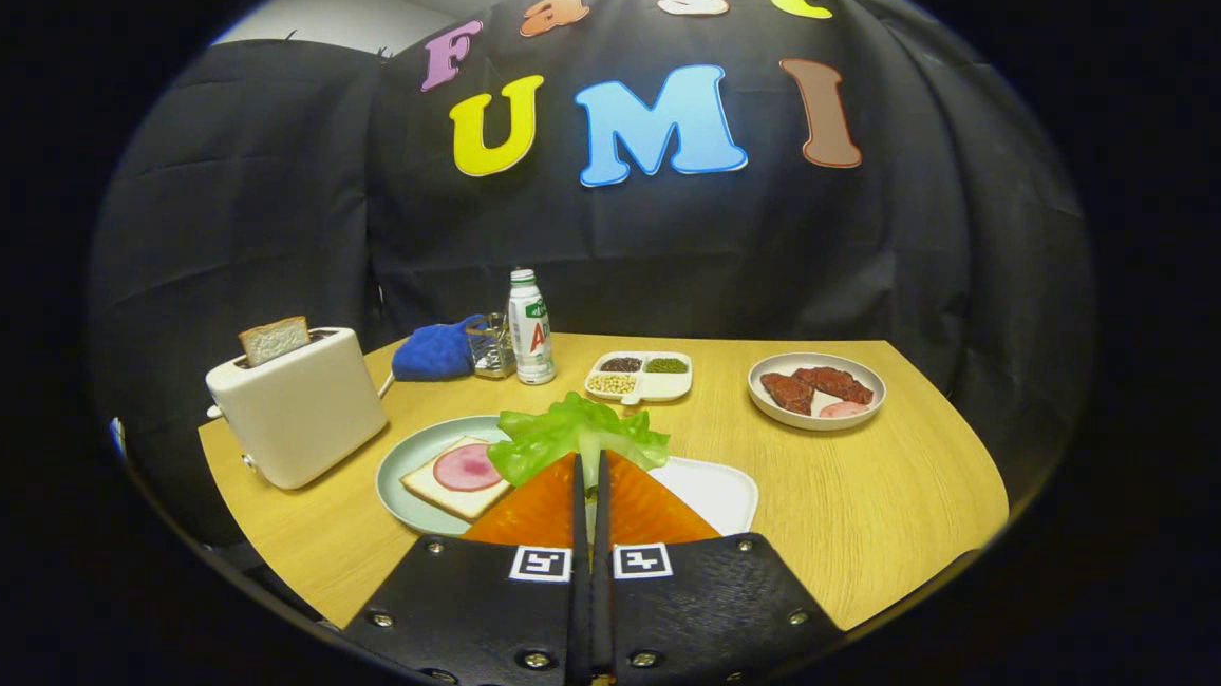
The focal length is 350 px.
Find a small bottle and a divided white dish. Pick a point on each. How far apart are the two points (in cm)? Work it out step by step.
Small bottle: pixel (530, 327), depth ≈ 53.0 cm
Divided white dish: pixel (640, 376), depth ≈ 53.6 cm
Offset across the image ≈ 19.3 cm
Depth offset = 53.6 - 53.0 = 0.6 cm
Total distance = √(offset across the image² + depth offset²) = √(19.3² + 0.6²) = 19.3 cm
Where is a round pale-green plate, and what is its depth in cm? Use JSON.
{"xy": [405, 460], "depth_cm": 32.3}
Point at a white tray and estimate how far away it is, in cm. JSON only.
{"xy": [721, 491], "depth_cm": 27.5}
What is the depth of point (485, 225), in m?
0.839
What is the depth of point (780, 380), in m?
0.452
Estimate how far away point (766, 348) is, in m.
0.622
